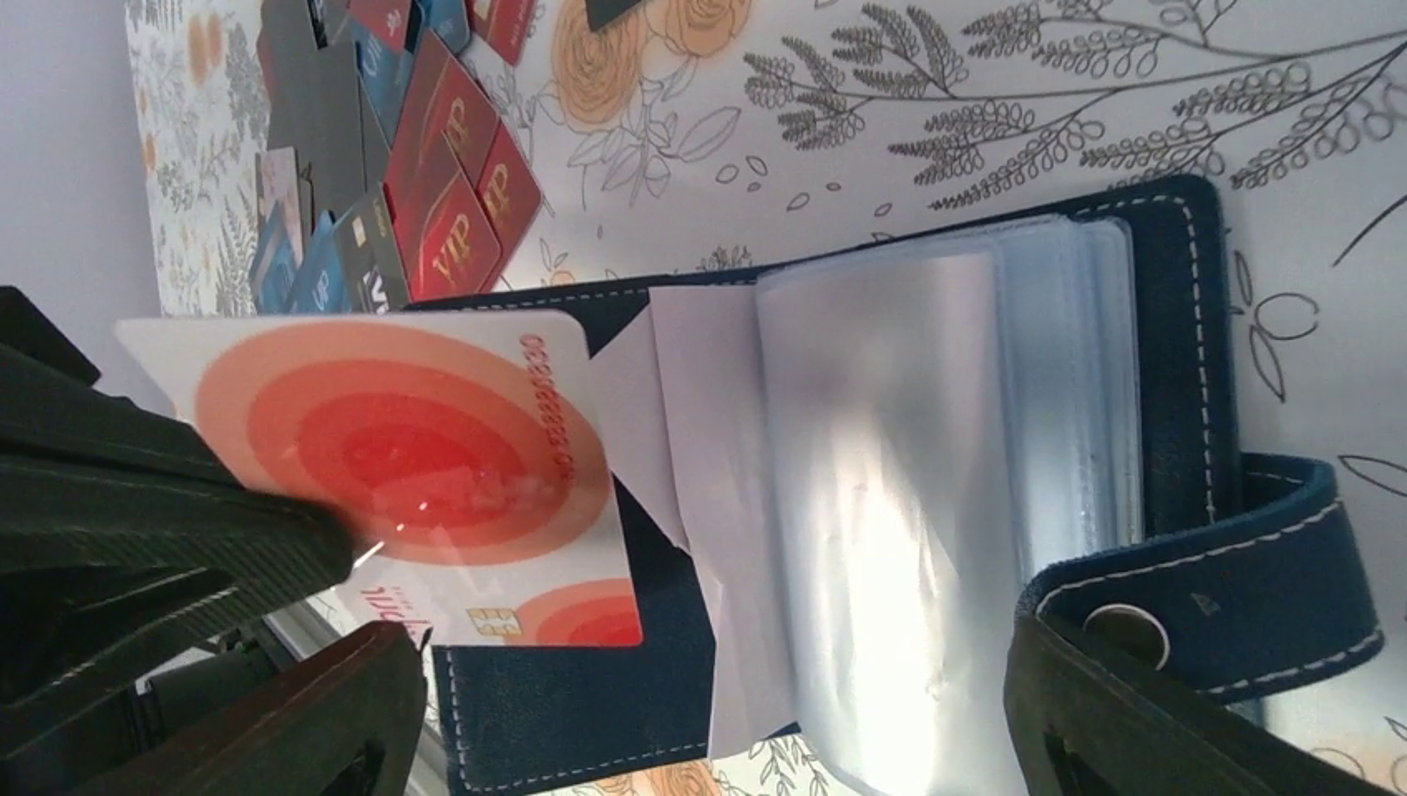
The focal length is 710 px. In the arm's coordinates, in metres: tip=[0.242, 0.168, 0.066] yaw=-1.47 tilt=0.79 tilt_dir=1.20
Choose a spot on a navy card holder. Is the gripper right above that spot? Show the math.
Navy card holder: at (1243, 581)
Going straight down, the gripper lands at: (887, 572)
Gap right in the image: about 0.051 m
Gap up in the image: about 0.012 m
Image right, in the arm's axes = (cos(yaw), sin(yaw)) = (cos(-1.47), sin(-1.47)) = (0.101, -0.995)
Image up, in the arm's axes = (-sin(yaw), cos(yaw)) = (0.995, 0.101)
Move = gap right * image right + gap up * image up = 0.051 * (0.101, -0.995) + 0.012 * (0.995, 0.101) = (0.017, -0.050) m
New position = tip + move = (0.242, 0.168) + (0.017, -0.050) = (0.259, 0.118) m
Distance to move = sqrt(0.017^2 + (-0.050)^2) = 0.053 m
Lined up (within 0.02 m)? 0.053 >= 0.02, so no
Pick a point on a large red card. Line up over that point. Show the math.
Large red card: at (447, 111)
Going straight down, the gripper lands at: (887, 572)
Gap right in the image: about -0.172 m
Gap up in the image: about 0.117 m
Image right, in the arm's axes = (cos(yaw), sin(yaw)) = (cos(-1.47), sin(-1.47)) = (0.101, -0.995)
Image up, in the arm's axes = (-sin(yaw), cos(yaw)) = (0.995, 0.101)
Move = gap right * image right + gap up * image up = -0.172 * (0.101, -0.995) + 0.117 * (0.995, 0.101) = (0.099, 0.183) m
New position = tip + move = (0.242, 0.168) + (0.099, 0.183) = (0.341, 0.351) m
Distance to move = sqrt(0.099^2 + 0.183^2) = 0.208 m
Lined up before the move (within 0.02 m)? 0.208 >= 0.02, so no
